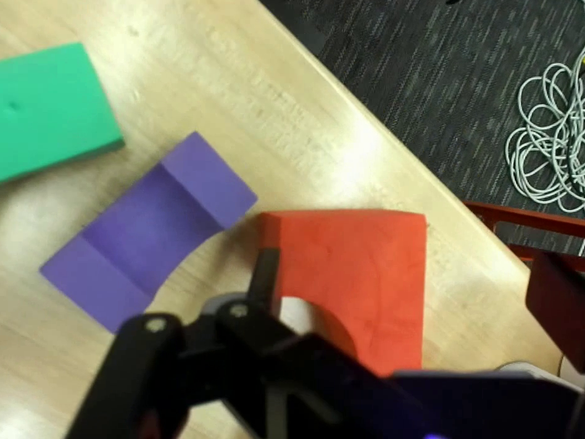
Question: how long is the thing, the purple notched block at pixel (151,223)
Measure in cm. Just the number.
Answer: 7.5

Question: Could you figure out which of the curved cutout and the green arch block at pixel (15,118) is farther away?
Answer: curved cutout

Question: The purple notched block at pixel (151,223) — how wide is it in reality (cm)? Just the number.
Answer: 3.5

Question: At what distance from the camera does the purple notched block at pixel (151,223) appear (cm)? Just the number.
Answer: 17.7

